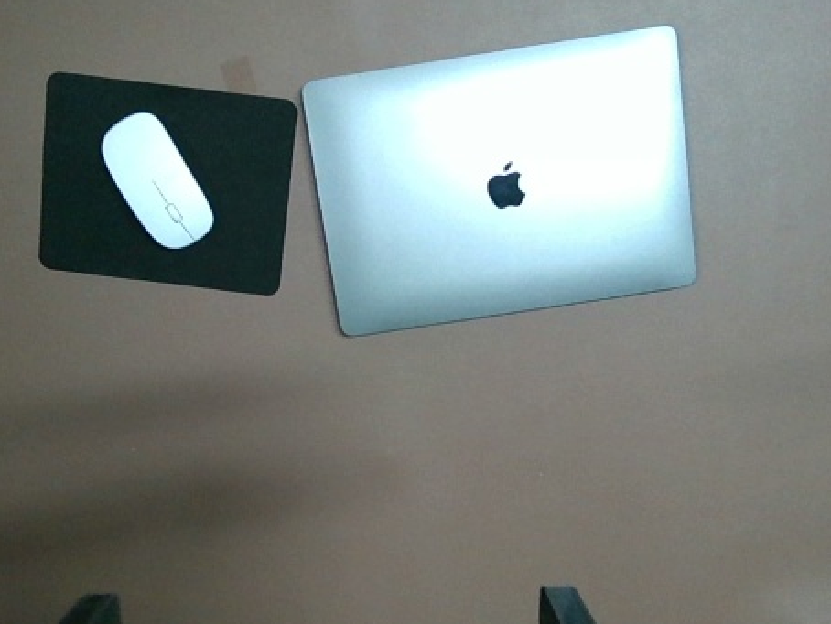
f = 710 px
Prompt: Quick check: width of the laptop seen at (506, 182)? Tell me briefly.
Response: Looks like 209 mm.

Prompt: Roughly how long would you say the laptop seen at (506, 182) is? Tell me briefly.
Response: I'd guess 302 mm.

